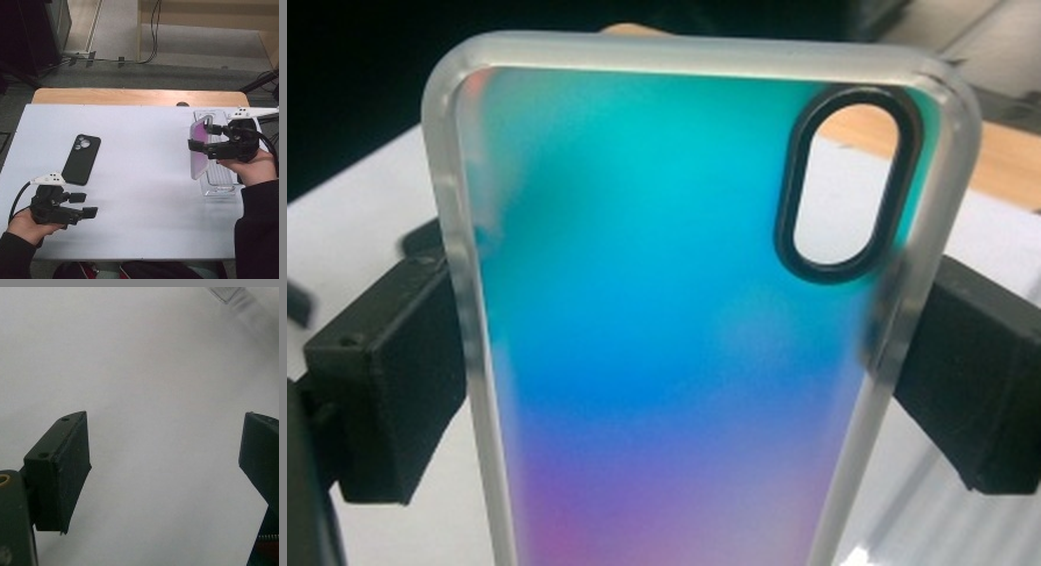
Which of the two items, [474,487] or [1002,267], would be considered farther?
[1002,267]

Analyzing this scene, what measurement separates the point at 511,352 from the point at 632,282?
25mm

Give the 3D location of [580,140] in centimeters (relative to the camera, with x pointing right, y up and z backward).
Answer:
(-1.2, 2.1, -7.4)

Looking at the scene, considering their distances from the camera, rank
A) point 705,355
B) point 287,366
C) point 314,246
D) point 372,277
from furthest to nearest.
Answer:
point 314,246
point 372,277
point 287,366
point 705,355

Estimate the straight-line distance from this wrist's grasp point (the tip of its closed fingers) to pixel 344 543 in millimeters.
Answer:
277

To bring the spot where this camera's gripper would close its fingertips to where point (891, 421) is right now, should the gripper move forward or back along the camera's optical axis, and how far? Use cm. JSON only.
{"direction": "forward", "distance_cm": 15.5}

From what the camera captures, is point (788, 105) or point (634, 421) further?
point (634, 421)

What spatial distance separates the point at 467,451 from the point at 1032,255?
0.354 meters

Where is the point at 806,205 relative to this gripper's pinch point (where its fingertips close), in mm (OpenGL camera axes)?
(100, 61, -261)

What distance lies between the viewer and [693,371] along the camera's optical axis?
0.301ft

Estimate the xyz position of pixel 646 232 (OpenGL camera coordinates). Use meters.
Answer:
(-0.003, 0.008, -0.081)

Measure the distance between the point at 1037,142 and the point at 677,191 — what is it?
0.441 m

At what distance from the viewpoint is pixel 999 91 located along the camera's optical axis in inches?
58.45

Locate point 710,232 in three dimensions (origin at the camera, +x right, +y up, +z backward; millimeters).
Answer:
(7, 8, -81)

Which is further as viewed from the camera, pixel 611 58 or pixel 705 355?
pixel 705 355

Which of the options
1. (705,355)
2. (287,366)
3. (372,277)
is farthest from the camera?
(372,277)

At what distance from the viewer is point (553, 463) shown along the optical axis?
0.328 feet

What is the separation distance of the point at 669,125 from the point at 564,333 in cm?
3.9

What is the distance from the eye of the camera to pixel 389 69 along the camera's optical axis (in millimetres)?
835

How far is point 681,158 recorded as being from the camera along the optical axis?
0.076 m

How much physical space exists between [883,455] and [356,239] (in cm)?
44.6

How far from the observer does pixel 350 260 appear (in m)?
0.427

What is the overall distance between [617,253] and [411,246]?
1.260 ft

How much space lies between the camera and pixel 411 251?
0.404 m

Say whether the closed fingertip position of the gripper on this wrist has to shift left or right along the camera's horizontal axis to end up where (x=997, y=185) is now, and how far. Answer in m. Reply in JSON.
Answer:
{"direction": "right", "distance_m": 0.239}

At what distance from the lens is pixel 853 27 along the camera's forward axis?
148.7 centimetres

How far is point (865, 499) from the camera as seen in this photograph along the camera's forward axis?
24.7 cm
